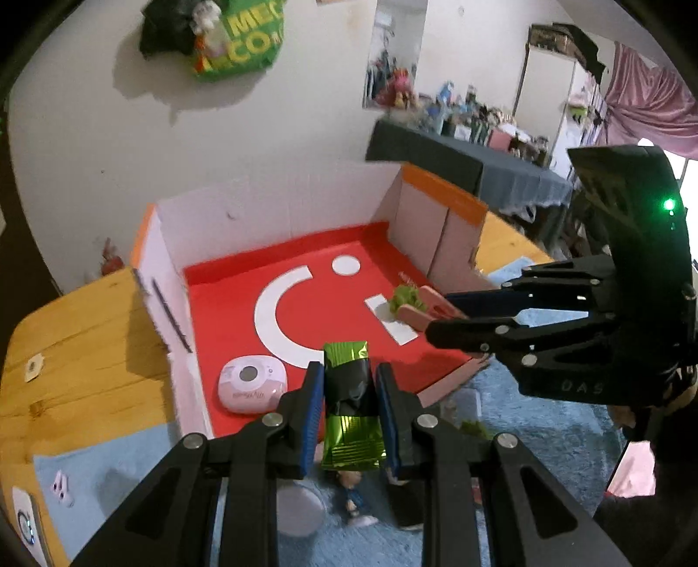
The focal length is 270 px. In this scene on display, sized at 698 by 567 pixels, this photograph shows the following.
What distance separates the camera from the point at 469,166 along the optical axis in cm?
76.9

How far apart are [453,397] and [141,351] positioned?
292 millimetres

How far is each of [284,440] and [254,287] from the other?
0.717 ft

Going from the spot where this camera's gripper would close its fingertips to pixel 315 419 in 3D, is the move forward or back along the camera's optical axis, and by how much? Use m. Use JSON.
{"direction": "back", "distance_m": 0.040}

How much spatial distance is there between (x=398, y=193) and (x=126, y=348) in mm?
360

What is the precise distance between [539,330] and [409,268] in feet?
0.704

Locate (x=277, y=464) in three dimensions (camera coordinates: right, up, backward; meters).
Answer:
(-0.021, -0.046, -0.065)

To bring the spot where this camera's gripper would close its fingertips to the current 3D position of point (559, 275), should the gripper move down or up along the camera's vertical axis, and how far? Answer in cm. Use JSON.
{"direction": "up", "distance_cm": 5.3}

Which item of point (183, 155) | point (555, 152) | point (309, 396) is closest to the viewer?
point (309, 396)

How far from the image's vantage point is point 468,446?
6.9 centimetres

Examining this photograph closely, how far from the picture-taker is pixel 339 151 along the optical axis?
117.7 cm

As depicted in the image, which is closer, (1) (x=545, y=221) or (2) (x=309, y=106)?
(2) (x=309, y=106)

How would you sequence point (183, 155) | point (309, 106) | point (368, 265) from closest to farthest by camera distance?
point (368, 265) < point (183, 155) < point (309, 106)

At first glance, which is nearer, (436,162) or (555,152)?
(436,162)

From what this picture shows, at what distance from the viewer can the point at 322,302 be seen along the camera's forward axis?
0.264m

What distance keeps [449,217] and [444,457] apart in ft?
0.803

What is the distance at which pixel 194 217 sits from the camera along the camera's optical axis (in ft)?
0.701

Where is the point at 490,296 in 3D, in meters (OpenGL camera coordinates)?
(0.089, 0.004, -0.153)

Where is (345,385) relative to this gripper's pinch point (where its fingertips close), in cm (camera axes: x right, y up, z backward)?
(-0.2, -0.1, 1.9)

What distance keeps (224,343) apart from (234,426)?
7.9cm

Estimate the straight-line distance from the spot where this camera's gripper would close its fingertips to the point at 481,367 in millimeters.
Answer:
102

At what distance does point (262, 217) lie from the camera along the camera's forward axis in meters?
0.255

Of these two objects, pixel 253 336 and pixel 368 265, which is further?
pixel 368 265

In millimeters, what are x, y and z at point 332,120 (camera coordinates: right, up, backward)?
(-80, 850, -1035)

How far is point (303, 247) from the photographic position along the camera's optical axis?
30.1cm

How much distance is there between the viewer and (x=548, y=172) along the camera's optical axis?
113.3 centimetres

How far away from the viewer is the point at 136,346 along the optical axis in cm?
20.6
